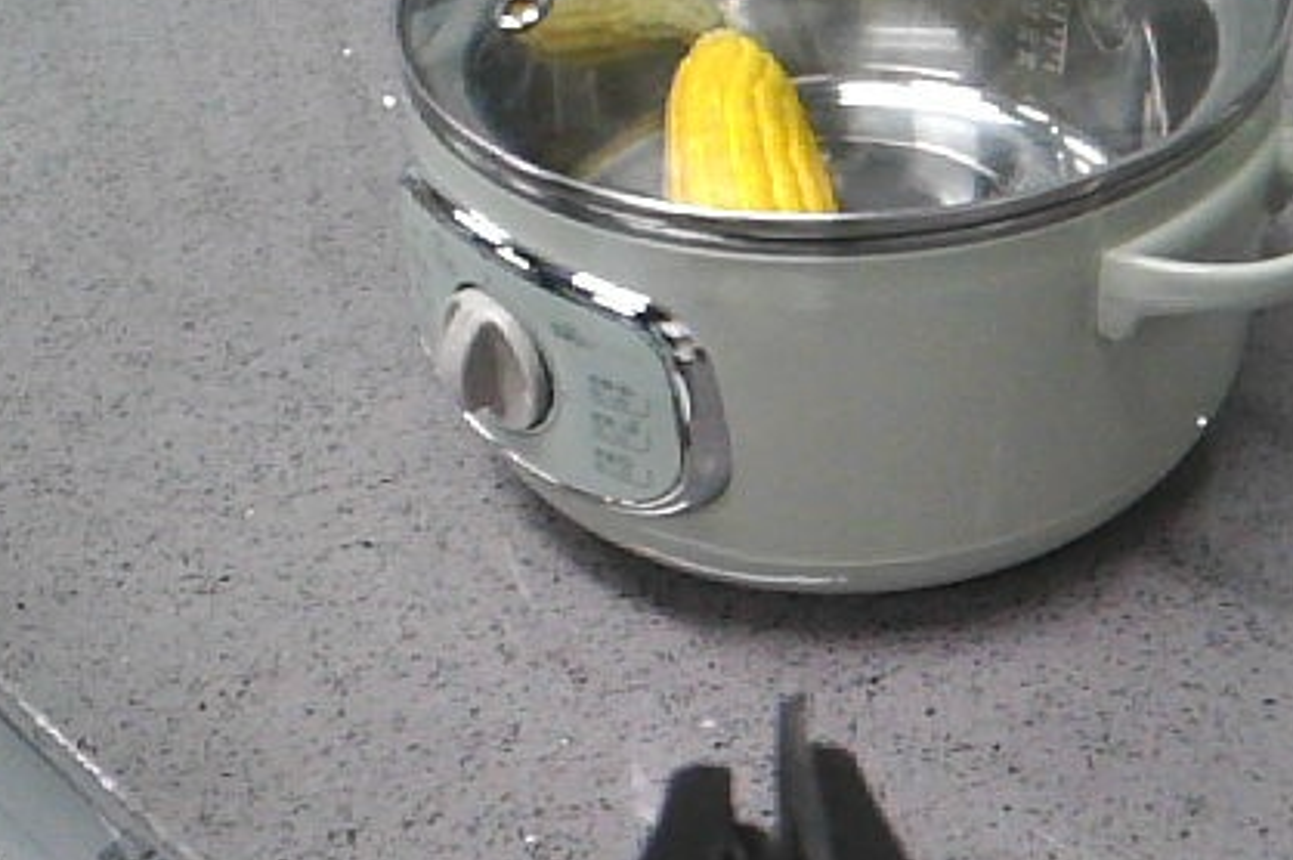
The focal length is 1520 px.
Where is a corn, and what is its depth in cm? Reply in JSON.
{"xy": [743, 153], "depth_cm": 43.7}
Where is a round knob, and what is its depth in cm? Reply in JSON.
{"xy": [490, 357], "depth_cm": 38.3}
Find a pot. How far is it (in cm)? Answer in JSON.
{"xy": [805, 394], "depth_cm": 35.8}
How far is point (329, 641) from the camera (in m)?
0.437
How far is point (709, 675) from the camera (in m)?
0.420
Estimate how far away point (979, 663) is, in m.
0.419
